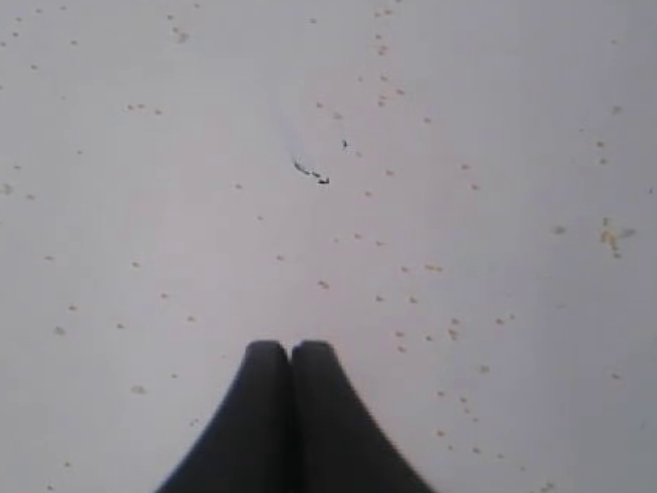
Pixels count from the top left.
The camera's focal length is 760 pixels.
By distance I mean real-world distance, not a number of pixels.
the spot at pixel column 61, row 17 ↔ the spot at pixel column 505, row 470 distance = 9.4 inches
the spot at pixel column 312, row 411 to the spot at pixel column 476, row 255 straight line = 7.4 inches
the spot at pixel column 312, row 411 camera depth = 3.7 inches
